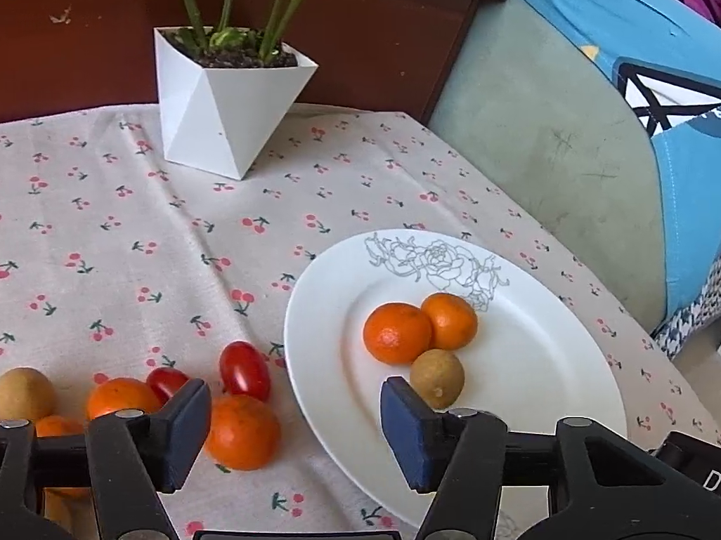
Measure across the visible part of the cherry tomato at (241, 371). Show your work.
True size ≈ 2.1 cm
Edges: (220, 371), (268, 371)
Apparent size = 268 - 220 = 48 px
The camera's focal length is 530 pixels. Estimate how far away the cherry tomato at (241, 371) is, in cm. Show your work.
Depth = focal length · true size / apparent size = 530 · 2.1 / 48 = 23.2 cm
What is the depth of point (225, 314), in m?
0.258
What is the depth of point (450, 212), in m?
0.386
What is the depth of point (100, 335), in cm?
22.9
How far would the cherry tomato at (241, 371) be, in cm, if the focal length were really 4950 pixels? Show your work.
Depth = focal length · true size / apparent size = 4950 · 2.1 / 48 = 216.6 cm
